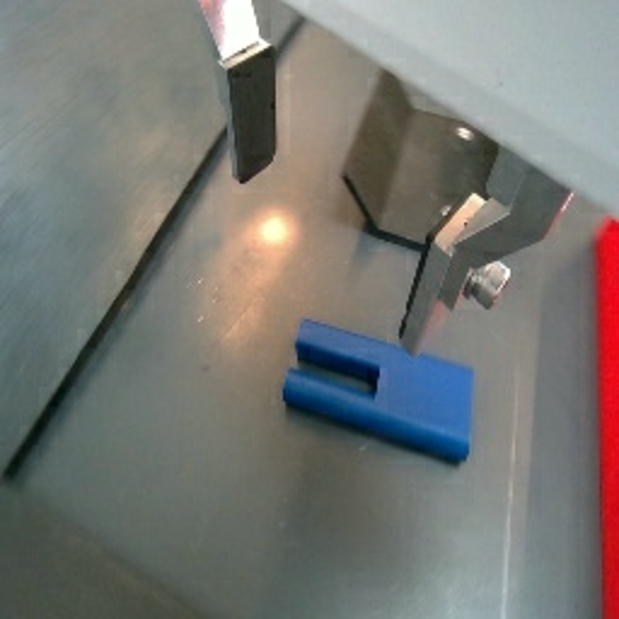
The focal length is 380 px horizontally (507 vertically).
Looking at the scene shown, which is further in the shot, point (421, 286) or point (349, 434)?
point (349, 434)

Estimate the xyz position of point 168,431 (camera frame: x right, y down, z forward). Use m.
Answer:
(-0.077, 0.051, 0.215)

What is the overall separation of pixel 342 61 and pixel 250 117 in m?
0.278

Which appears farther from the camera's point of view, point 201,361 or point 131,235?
point 131,235

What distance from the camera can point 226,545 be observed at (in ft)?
0.615

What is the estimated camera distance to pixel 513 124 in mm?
65

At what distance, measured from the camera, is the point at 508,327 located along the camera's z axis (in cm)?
23.7

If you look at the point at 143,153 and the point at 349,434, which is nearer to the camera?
the point at 349,434

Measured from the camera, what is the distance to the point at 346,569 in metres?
0.181

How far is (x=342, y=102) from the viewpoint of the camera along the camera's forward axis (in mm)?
352

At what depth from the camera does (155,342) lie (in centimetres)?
24.3

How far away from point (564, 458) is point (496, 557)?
0.058m

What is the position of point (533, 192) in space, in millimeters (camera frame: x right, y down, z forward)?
(51, -20, 82)

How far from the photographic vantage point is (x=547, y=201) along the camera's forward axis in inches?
3.20

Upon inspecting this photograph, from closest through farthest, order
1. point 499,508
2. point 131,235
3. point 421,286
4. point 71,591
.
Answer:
point 421,286 → point 71,591 → point 499,508 → point 131,235

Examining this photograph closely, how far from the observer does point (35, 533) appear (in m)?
0.177

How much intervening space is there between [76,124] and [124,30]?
75 mm

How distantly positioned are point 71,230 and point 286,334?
14.4 cm

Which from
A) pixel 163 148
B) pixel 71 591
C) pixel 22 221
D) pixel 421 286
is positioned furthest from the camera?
pixel 163 148

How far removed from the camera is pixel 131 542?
18.9 cm

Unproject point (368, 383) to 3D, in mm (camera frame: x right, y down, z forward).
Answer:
(39, 31, 221)

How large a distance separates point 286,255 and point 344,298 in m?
0.050

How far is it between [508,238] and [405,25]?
4.4 cm
